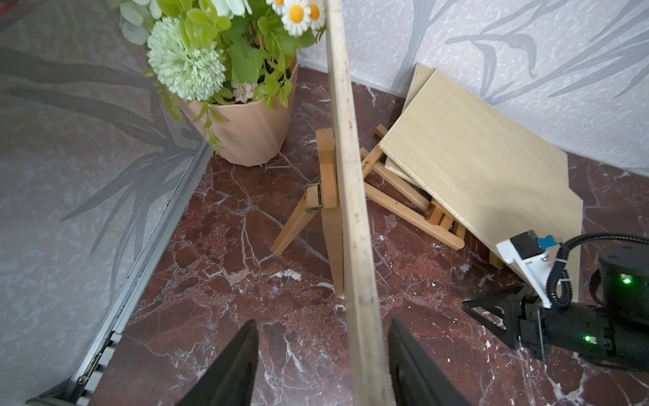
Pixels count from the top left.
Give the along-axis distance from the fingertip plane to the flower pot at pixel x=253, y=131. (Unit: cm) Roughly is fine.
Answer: Roughly 29 cm ahead of the tips.
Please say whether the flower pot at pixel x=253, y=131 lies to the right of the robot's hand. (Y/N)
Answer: N
